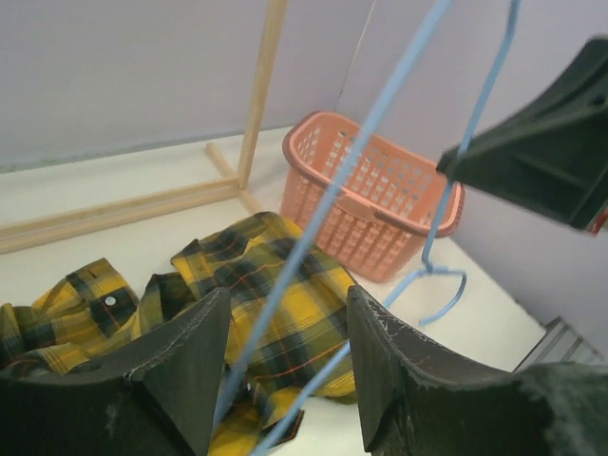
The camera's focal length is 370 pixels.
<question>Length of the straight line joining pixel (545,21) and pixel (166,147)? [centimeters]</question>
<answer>72.2cm</answer>
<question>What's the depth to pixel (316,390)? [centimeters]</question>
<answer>45.2cm</answer>
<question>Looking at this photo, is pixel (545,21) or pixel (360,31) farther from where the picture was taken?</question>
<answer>Pixel (360,31)</answer>
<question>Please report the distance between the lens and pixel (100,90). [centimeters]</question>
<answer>63.2cm</answer>
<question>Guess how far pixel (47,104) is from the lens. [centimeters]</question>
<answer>59.8cm</answer>
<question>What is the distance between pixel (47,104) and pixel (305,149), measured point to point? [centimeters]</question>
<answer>43.3cm</answer>
